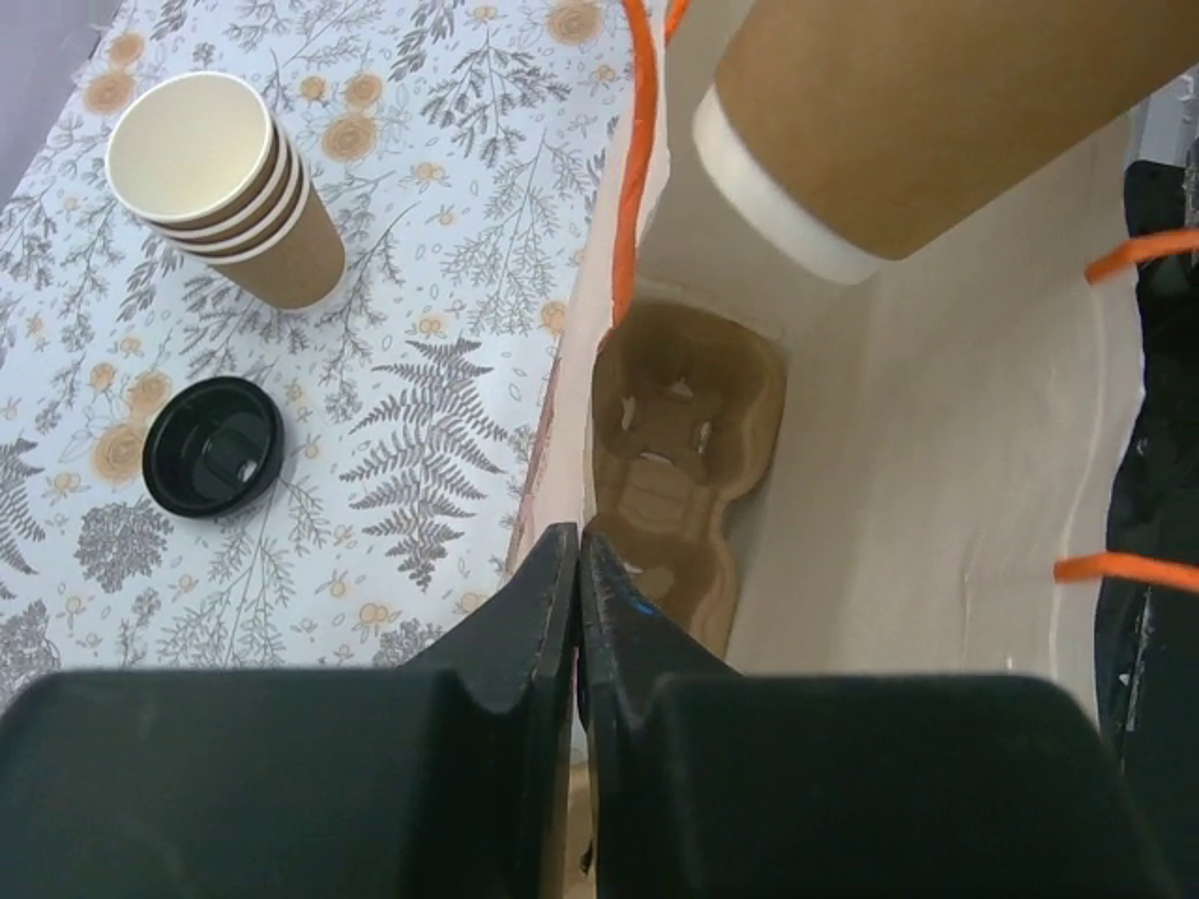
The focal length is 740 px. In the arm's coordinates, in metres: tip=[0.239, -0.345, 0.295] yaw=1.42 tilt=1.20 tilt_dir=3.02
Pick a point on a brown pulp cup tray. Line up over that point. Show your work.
Brown pulp cup tray: at (688, 384)
Spot straight below the gripper: (623, 642)
Error right in the image ≈ 0.040 m
Error up in the image ≈ 0.132 m
Image right, in the arm's axes = (cos(yaw), sin(yaw)) = (cos(1.42), sin(1.42)) = (0.150, 0.989)
Image up, in the arm's axes = (-sin(yaw), cos(yaw)) = (-0.989, 0.150)
Move = error right * image right + error up * image up = 0.040 * (0.150, 0.989) + 0.132 * (-0.989, 0.150) = (-0.125, 0.059) m
New position = tip + move = (0.239, -0.345) + (-0.125, 0.059) = (0.114, -0.286) m
Distance to move = sqrt((-0.125)^2 + 0.059^2) = 0.138 m
Lined up to begin with (within 0.02 m)? 0.138 >= 0.02, so no
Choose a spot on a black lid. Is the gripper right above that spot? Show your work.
Black lid: at (214, 444)
Spot straight below the gripper: (623, 642)
Error right in the image ≈ -0.253 m
Error up in the image ≈ 0.119 m
Image right, in the arm's axes = (cos(yaw), sin(yaw)) = (cos(1.42), sin(1.42)) = (0.150, 0.989)
Image up, in the arm's axes = (-sin(yaw), cos(yaw)) = (-0.989, 0.150)
Move = error right * image right + error up * image up = -0.253 * (0.150, 0.989) + 0.119 * (-0.989, 0.150) = (-0.156, -0.232) m
New position = tip + move = (0.239, -0.345) + (-0.156, -0.232) = (0.083, -0.577) m
Distance to move = sqrt((-0.156)^2 + (-0.232)^2) = 0.280 m
Lined up (within 0.02 m)? 0.280 >= 0.02, so no
